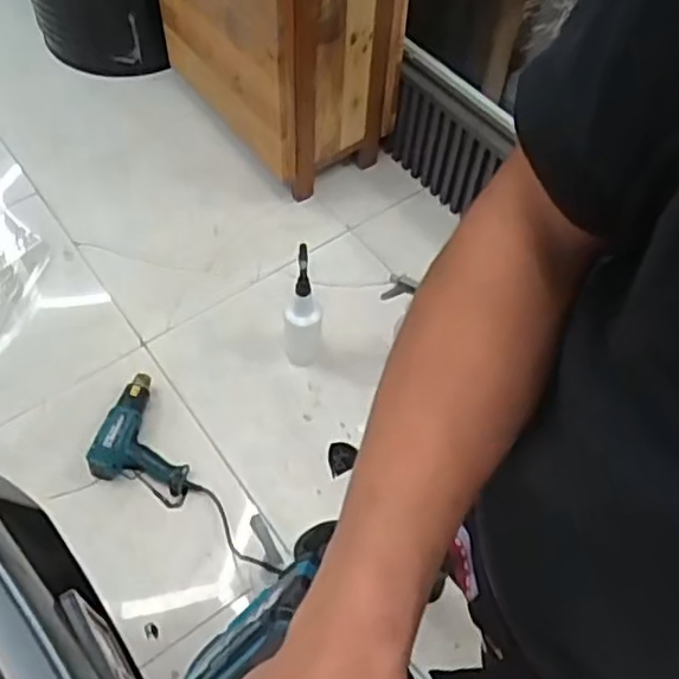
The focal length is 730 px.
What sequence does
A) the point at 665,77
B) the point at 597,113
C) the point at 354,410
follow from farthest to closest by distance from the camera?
1. the point at 354,410
2. the point at 597,113
3. the point at 665,77

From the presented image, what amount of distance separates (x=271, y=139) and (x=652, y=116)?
1.70 m

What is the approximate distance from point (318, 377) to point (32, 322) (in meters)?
0.70

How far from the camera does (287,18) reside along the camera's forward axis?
59.85 inches

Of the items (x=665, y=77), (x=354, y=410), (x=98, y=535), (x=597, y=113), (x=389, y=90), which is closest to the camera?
(x=665, y=77)

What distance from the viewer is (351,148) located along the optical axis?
1.97 metres

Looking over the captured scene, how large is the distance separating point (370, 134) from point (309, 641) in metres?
1.80

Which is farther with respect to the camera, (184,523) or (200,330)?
(200,330)

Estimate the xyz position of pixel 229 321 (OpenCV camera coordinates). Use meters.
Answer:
(-0.268, -0.043, 1.775)

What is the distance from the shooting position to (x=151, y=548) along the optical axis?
1.46 meters

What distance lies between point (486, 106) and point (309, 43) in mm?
521

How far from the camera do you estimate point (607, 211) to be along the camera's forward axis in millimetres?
320

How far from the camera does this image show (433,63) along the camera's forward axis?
1.83 meters

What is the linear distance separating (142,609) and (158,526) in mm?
158

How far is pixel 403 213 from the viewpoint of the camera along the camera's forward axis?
1.97 m

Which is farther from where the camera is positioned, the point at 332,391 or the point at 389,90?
the point at 389,90

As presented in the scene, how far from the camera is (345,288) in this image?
6.056 ft

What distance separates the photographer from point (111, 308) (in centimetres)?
177.3

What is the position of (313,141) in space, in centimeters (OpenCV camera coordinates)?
(-6.6, -50.3, 184.5)

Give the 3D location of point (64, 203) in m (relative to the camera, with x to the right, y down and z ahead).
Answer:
(-0.744, -0.368, 1.940)

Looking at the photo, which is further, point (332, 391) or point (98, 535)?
point (332, 391)

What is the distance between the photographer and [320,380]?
5.546 feet

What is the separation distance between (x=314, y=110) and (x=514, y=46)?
1.768 ft
